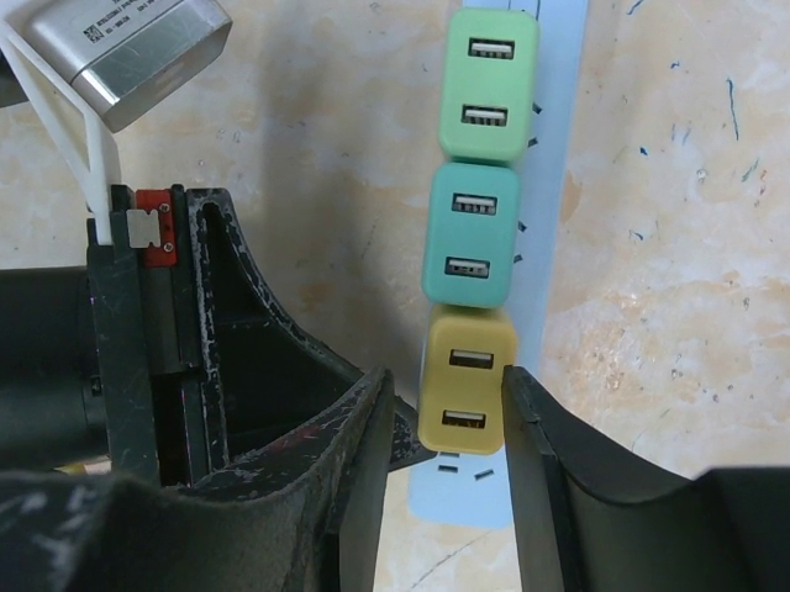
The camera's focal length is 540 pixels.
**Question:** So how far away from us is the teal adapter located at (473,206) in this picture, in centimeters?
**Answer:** 14.9

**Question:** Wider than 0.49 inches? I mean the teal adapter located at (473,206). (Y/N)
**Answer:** Y

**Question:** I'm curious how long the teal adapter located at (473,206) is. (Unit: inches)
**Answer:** 1.5

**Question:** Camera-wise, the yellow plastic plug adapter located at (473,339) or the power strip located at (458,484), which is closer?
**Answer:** yellow plastic plug adapter

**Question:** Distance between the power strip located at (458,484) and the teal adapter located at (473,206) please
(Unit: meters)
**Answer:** 0.115

